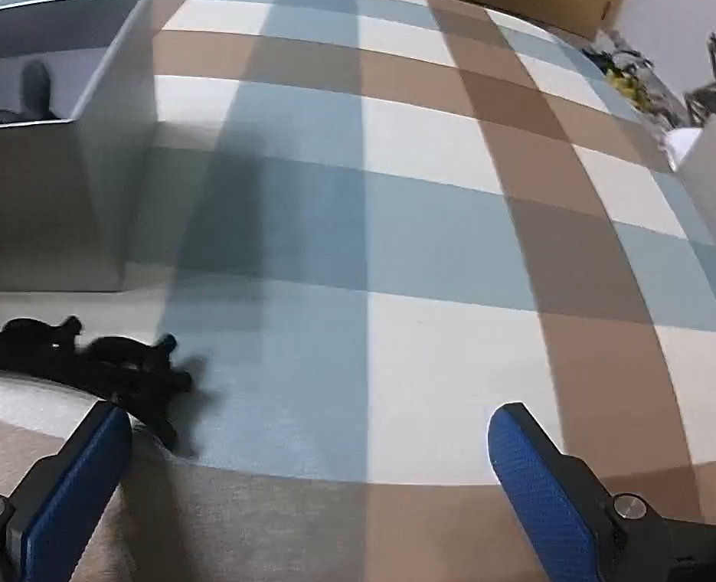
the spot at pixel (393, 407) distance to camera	13.1 centimeters.
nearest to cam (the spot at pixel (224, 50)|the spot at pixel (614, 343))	The spot at pixel (614, 343).
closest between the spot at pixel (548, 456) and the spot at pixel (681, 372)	The spot at pixel (548, 456).
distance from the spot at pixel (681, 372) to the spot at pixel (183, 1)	37.6 centimeters.
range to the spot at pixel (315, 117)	20.8 centimeters.
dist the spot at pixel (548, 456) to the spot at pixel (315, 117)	17.6 centimeters.
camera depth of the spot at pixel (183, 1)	27.9 centimeters.
